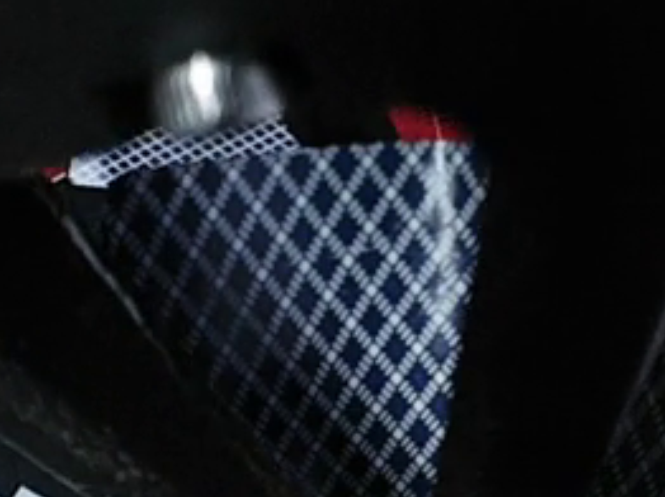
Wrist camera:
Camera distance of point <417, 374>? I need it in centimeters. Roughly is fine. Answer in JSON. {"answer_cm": 7}
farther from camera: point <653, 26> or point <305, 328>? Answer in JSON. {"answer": "point <305, 328>"}
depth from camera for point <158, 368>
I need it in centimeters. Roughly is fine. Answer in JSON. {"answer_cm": 6}
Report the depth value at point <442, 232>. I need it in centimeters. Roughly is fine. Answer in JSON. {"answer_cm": 7}
